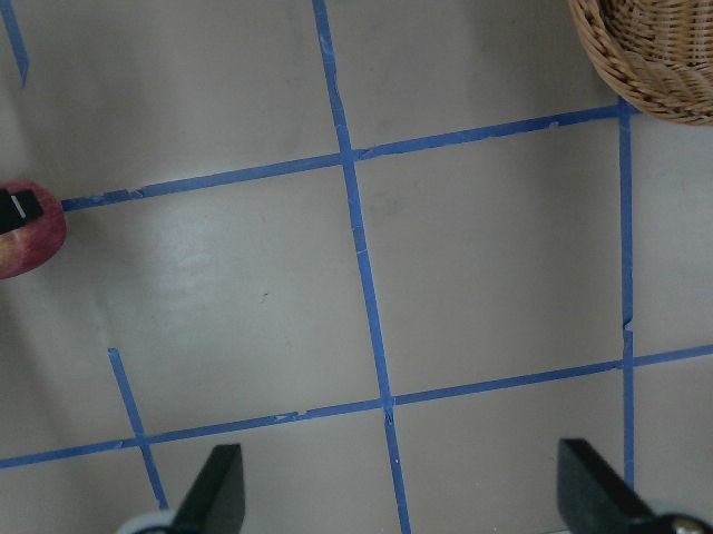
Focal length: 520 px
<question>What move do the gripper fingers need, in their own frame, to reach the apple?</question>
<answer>It's 251 mm to the left, 65 mm up and 221 mm forward.</answer>
